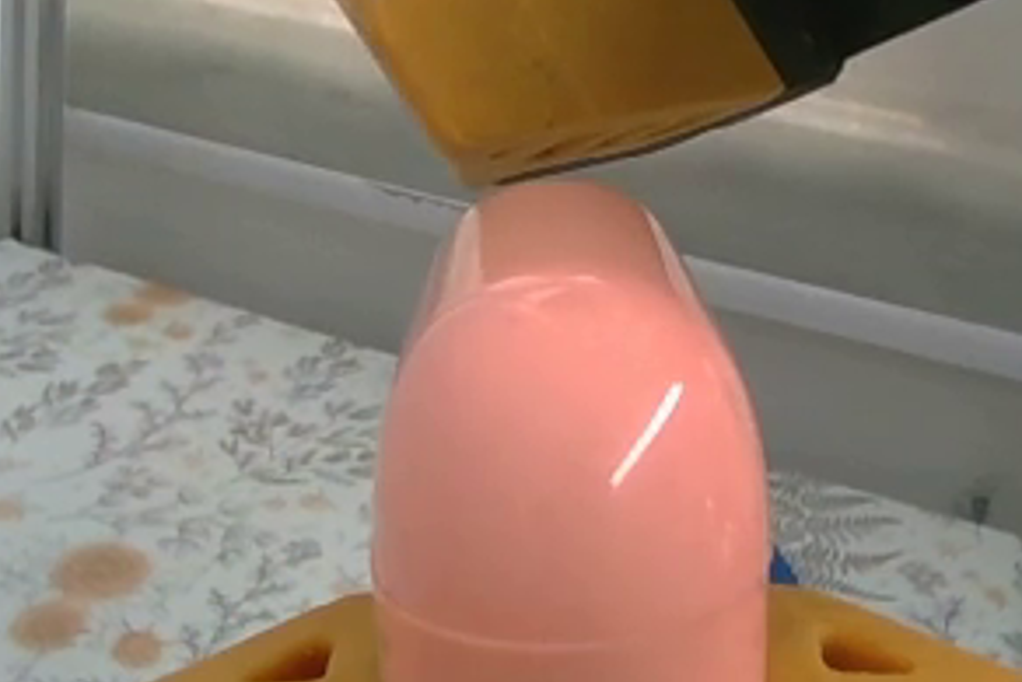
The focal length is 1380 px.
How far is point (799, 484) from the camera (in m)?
0.738
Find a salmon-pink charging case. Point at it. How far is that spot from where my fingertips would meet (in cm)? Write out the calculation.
Where the fingertips would meet: pixel (580, 671), depth ≈ 9.3 cm
Salmon-pink charging case: pixel (572, 515), depth ≈ 6.6 cm
Forward = object depth - fingertip depth = 6.6 - 9.3 = -2.7 cm
Right of the fingertips ≈ -0.1 cm
Down from the fingertips ≈ -1.8 cm
Total distance = sqrt(forward^2 + right^2 + down^2) = sqrt((-2.7)^2 + (-0.1)^2 + (-1.8)^2) = 3.2 cm
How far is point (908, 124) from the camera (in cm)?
80.8
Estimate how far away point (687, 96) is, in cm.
15.5
